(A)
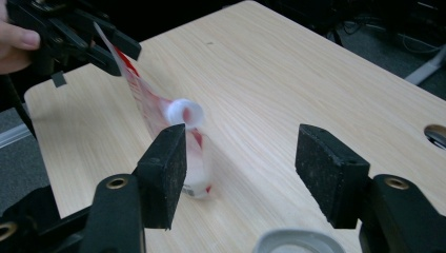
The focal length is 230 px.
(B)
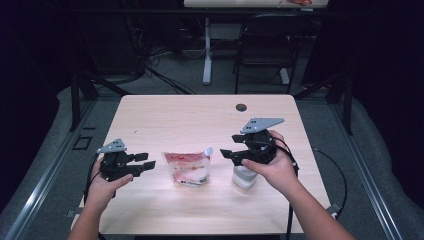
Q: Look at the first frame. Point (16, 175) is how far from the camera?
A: 102.3 cm
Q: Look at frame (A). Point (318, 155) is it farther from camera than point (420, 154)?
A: no
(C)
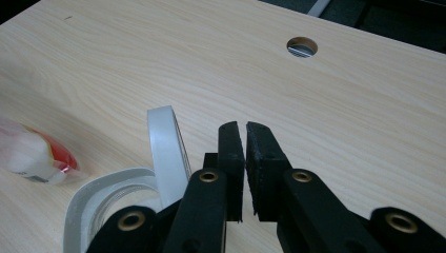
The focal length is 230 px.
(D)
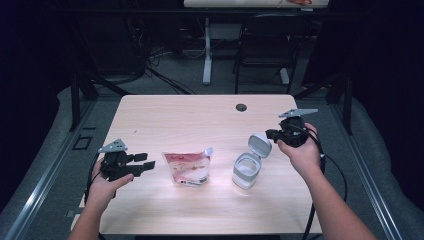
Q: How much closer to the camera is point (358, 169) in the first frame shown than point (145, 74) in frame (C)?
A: 29.5 cm
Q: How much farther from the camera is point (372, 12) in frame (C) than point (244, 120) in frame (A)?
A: 96.7 cm
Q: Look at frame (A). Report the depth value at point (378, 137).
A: 35.6 cm
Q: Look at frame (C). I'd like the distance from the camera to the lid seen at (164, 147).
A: 9.5 cm
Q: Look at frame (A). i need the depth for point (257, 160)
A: 34.0 cm
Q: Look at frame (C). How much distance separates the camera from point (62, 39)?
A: 42.3 cm
